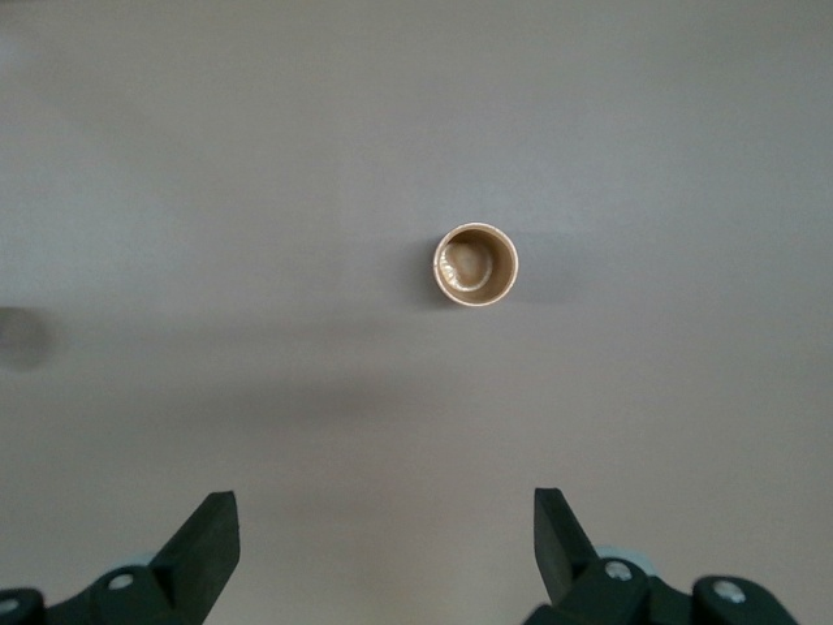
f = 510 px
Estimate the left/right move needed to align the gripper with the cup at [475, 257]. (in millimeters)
78 millimeters to the right
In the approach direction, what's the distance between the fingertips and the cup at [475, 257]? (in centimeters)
42.0 centimeters
